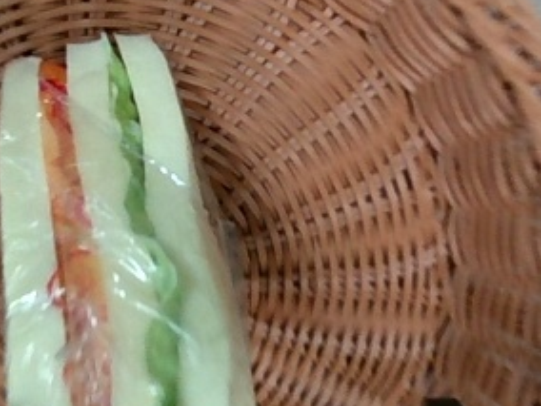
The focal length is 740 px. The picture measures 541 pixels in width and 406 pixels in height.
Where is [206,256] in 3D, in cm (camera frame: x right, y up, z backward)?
(-1.5, -1.3, -18.2)

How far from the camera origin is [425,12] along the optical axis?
193 mm

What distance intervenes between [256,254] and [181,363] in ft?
0.282

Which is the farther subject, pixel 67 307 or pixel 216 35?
pixel 216 35

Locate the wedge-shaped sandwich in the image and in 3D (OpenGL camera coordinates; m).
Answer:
(119,330), at (-0.033, -0.028, -0.167)

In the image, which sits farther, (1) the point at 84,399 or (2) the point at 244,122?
(2) the point at 244,122

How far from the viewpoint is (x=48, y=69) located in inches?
7.76

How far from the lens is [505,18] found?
18.1 cm

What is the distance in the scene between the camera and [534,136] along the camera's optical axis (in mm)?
188

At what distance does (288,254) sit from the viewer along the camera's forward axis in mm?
247

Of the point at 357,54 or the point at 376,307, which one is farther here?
the point at 376,307

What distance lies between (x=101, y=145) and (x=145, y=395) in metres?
0.062

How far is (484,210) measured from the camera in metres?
0.220

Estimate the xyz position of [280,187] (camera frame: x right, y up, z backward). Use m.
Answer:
(0.004, 0.005, -0.241)

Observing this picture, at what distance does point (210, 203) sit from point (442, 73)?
0.085 meters

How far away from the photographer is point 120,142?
18.6 centimetres

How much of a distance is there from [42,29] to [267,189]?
0.285 ft

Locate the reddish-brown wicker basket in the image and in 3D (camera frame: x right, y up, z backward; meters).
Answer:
(412, 84), at (0.043, 0.036, -0.223)

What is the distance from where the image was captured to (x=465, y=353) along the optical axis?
0.781 feet
